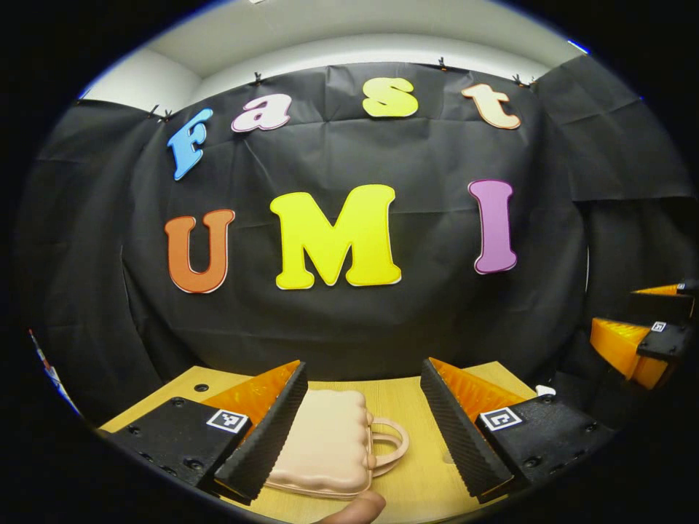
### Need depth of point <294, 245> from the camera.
About 60.2 centimetres from the camera.

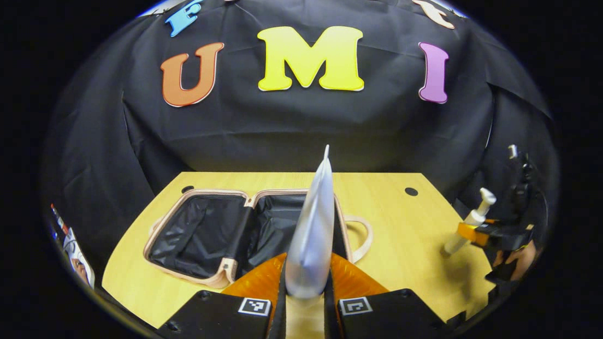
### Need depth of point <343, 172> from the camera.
About 66.0 centimetres from the camera.

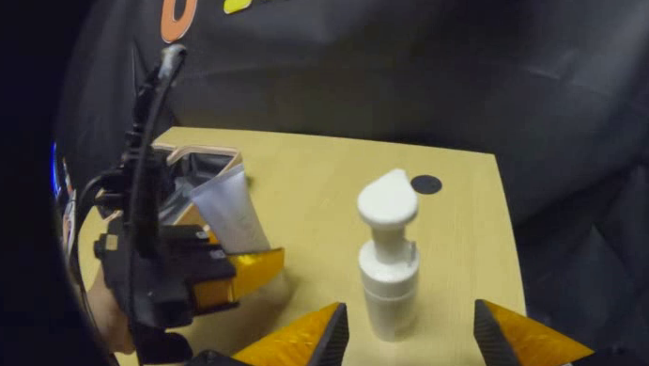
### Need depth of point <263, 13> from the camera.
About 61.7 centimetres from the camera.

